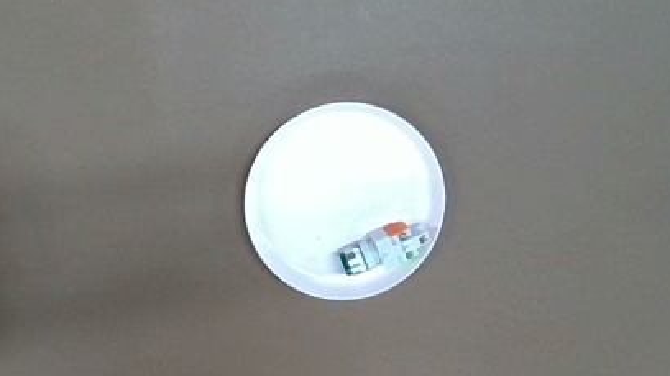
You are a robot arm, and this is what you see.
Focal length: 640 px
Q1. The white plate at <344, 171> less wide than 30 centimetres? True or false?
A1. True.

